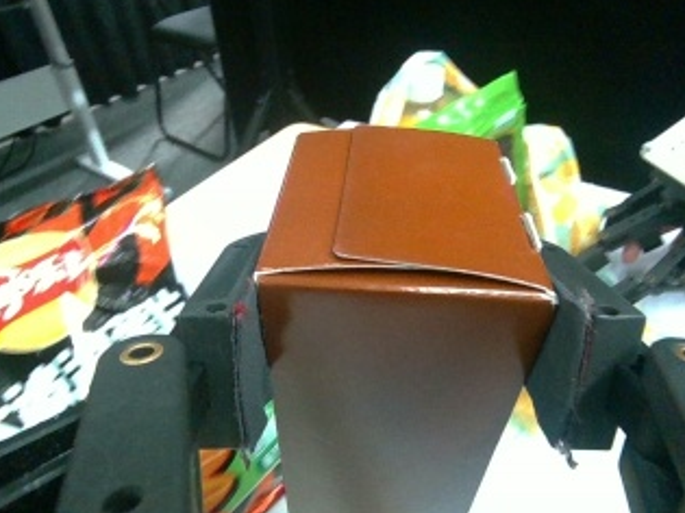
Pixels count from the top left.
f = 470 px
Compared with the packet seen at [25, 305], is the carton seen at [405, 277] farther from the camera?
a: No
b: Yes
a
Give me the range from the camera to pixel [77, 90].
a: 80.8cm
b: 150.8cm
b
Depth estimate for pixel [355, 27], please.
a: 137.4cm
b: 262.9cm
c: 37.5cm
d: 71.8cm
a
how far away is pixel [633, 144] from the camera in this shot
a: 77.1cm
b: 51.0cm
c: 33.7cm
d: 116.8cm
d
